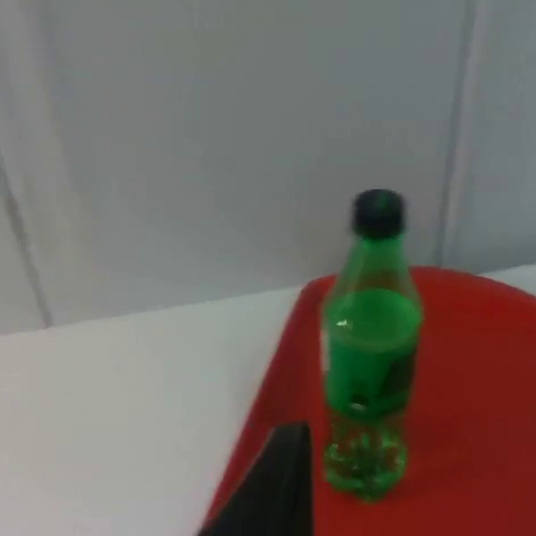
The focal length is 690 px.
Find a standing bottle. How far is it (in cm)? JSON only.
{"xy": [371, 345], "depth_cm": 40.9}
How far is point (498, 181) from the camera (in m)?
0.70
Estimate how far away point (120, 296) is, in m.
0.66
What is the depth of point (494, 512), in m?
0.50
